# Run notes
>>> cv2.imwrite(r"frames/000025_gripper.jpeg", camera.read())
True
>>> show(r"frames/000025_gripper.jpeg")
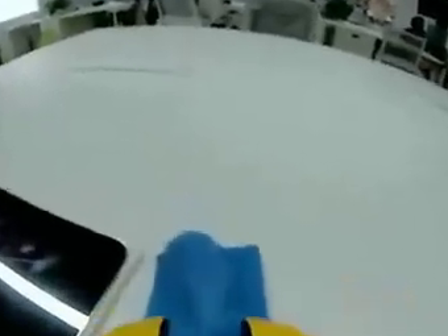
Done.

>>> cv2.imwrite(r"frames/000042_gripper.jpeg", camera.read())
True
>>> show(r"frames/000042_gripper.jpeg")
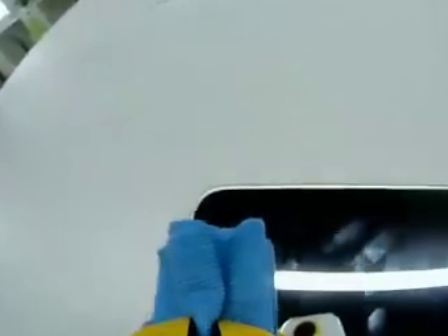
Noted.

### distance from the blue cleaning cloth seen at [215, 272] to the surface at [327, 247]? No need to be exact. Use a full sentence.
The vector from the blue cleaning cloth seen at [215, 272] to the surface at [327, 247] has a length of 60 millimeters.

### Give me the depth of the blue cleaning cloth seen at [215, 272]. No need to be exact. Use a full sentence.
In camera coordinates, the blue cleaning cloth seen at [215, 272] has a depth of 109 millimeters.

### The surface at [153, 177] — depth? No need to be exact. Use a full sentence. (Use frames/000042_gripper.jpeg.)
The camera is separated from the surface at [153, 177] by 192 millimeters.

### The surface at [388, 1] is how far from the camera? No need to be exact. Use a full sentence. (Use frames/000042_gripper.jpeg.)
The surface at [388, 1] lies at roughly 246 millimeters from the camera.

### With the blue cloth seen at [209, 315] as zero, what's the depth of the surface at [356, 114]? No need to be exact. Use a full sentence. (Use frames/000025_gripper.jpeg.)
The extra depth of the surface at [356, 114] over the blue cloth seen at [209, 315] is 298 millimeters.

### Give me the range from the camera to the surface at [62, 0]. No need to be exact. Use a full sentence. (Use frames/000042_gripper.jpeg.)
The surface at [62, 0] sits 2828 millimeters from the camera.

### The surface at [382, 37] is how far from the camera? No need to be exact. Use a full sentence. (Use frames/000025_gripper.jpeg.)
The image puts the surface at [382, 37] at a depth of 2226 millimeters.

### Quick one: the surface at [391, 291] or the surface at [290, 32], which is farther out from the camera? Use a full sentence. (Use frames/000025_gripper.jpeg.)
Comparing the surface at [290, 32] with the surface at [391, 291], the object at greater depth is the surface at [290, 32].

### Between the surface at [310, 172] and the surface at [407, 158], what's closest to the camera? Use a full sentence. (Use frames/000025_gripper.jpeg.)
Between the surface at [310, 172] and the surface at [407, 158], the one closer to the camera is the surface at [310, 172].

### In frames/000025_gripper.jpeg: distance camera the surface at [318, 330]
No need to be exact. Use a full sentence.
The distance between the lens and the surface at [318, 330] is 142 millimeters.

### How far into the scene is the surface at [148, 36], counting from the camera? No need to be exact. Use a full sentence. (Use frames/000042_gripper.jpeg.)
The camera sees the surface at [148, 36] at a depth of 340 millimeters.

